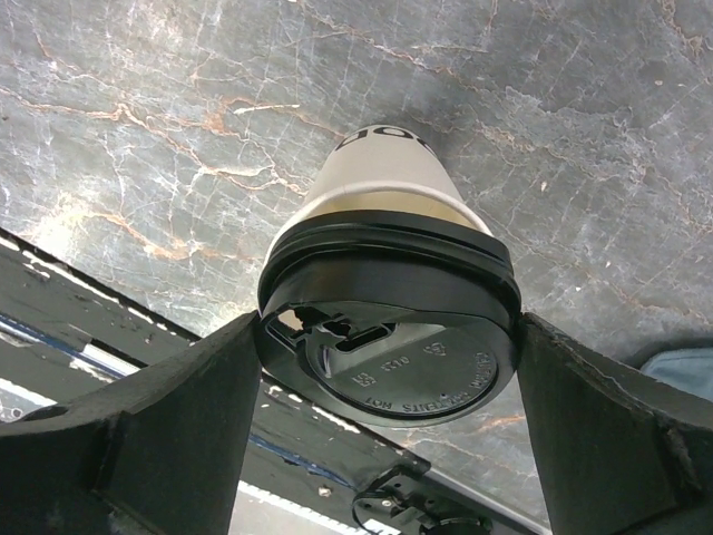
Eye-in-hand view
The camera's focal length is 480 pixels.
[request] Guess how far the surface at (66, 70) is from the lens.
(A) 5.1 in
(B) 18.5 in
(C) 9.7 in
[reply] C
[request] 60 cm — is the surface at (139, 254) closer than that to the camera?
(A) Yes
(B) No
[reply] A
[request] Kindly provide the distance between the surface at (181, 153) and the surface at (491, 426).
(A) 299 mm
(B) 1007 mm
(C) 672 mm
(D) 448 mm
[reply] A
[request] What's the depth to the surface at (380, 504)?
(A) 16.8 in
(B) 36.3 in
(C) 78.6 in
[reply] A
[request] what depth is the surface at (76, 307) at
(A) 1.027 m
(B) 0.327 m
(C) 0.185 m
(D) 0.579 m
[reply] B
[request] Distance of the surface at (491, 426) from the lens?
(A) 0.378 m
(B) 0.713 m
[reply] A
